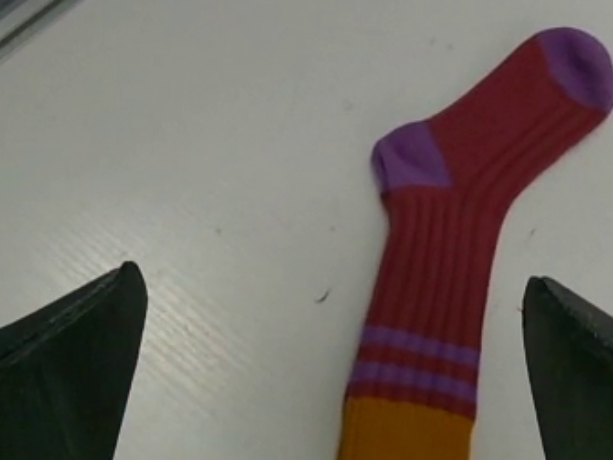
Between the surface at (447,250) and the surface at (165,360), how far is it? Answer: approx. 17.2 centimeters
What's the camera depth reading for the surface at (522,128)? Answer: approx. 46.1 centimeters
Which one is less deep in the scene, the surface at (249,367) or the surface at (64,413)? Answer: the surface at (64,413)
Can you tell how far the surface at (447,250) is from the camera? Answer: approx. 42.3 centimeters
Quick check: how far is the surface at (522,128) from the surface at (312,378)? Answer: approx. 21.4 centimeters
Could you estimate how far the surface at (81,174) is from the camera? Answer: approx. 40.0 centimeters
